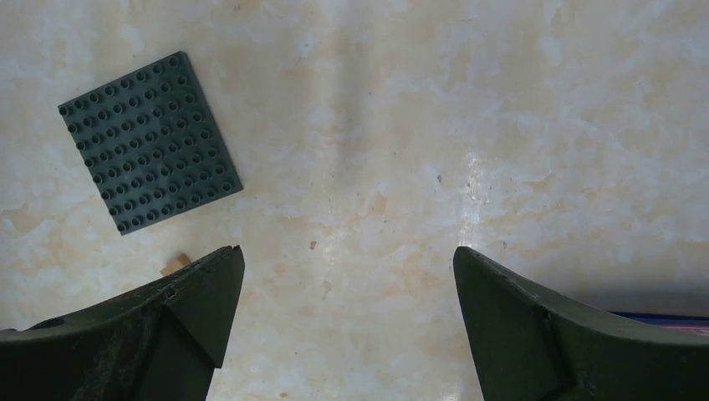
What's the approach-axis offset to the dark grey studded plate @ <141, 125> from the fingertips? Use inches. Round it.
~7 inches
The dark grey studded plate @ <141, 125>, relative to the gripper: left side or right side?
left
